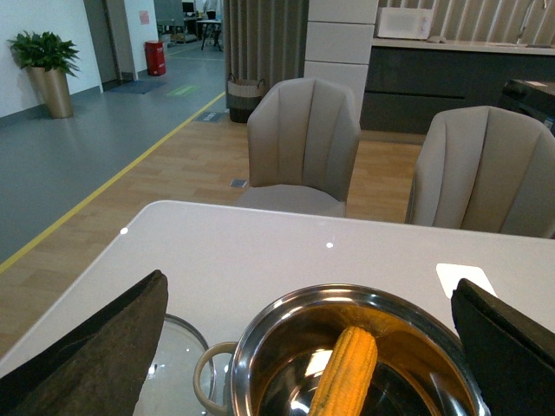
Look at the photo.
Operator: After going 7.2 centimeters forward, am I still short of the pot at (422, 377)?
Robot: yes
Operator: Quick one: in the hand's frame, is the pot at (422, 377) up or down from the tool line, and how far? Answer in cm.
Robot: You'd move 27.5 centimeters down.
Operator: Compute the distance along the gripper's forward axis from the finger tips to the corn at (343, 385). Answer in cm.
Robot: About 12.9 centimeters.
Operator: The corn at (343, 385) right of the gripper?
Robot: yes
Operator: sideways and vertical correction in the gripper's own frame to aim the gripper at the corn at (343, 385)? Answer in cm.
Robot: Move 5.6 centimeters right and 24.3 centimeters down.
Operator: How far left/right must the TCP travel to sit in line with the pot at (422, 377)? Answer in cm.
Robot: Around 15.1 centimeters right.
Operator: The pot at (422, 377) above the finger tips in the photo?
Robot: No.
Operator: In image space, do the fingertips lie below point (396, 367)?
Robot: No.
